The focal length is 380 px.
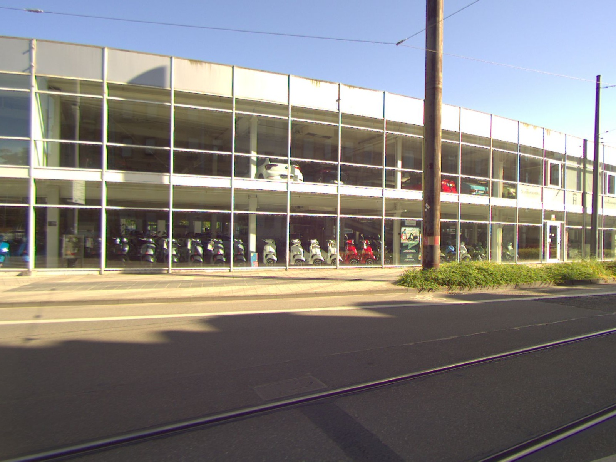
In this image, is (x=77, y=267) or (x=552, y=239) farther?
(x=552, y=239)

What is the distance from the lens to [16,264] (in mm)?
12337

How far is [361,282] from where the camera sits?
10.6 meters

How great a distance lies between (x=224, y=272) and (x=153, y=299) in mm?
4062

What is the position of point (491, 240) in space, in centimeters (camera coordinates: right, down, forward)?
(983, 51, 1972)

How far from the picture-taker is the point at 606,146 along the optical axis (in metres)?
23.2

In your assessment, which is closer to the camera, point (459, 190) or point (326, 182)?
point (326, 182)

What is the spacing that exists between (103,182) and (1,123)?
9.01 m

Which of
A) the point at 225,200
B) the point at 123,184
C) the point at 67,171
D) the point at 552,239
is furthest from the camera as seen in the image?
the point at 552,239

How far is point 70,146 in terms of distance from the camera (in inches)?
813

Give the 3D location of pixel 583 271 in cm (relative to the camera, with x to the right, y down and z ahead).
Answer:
(1005, 140, 1324)

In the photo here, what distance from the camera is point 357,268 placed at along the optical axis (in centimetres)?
1381

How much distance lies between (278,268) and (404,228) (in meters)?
6.51

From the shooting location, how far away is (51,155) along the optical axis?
13401mm

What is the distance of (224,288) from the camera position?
9321 millimetres

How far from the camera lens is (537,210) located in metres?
19.7

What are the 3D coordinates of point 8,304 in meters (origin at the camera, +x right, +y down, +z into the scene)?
(-6.08, 1.44, 8.08)

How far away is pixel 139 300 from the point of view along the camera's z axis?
8.57 metres

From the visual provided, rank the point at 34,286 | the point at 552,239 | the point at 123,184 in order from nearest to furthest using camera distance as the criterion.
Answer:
the point at 34,286
the point at 123,184
the point at 552,239

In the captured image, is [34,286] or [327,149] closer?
[34,286]

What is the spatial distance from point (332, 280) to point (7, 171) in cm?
1056

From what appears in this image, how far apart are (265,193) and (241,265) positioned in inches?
119

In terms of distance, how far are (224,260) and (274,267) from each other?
181cm
